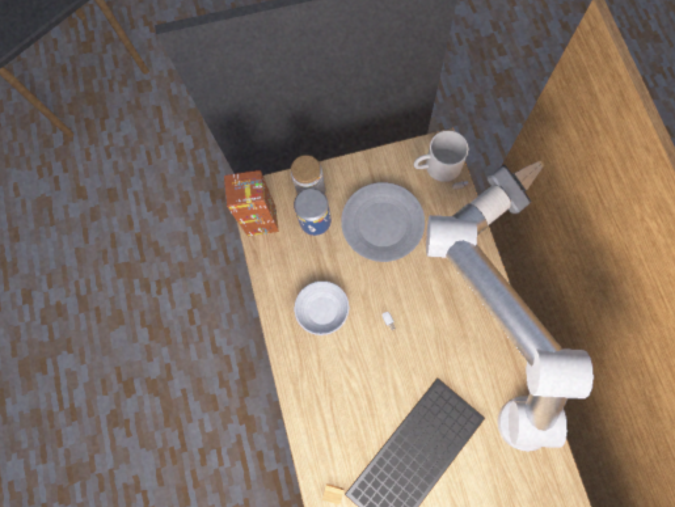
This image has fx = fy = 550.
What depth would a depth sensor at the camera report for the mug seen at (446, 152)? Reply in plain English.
It's 130 cm away.

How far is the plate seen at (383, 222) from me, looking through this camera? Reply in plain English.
Estimated at 126 cm.

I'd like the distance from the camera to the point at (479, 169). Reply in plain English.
Around 208 cm.

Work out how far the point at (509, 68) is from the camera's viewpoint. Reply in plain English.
220 cm.

